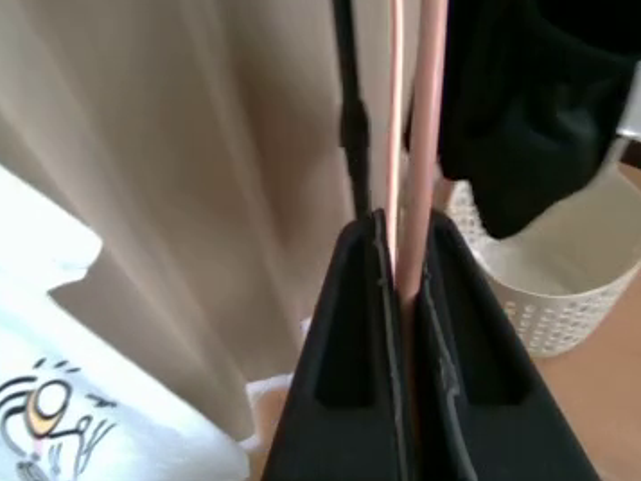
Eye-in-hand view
**From where this photo was taken, how far away is the spot at (322, 185)?**
39.0 inches

**Tell me if the spot at (158, 476) is beyond 10 inches from the camera. Reply YES or NO.**
YES

**How far apart are the spot at (20, 135) and the spot at (289, 234) in real space, point to point?**
21.4 inches

**Which is nearest the camera out of the spot at (20, 135) and the spot at (228, 103)?**
the spot at (20, 135)

**How far away from the viewer does the spot at (570, 397) sit?**
49.3 inches

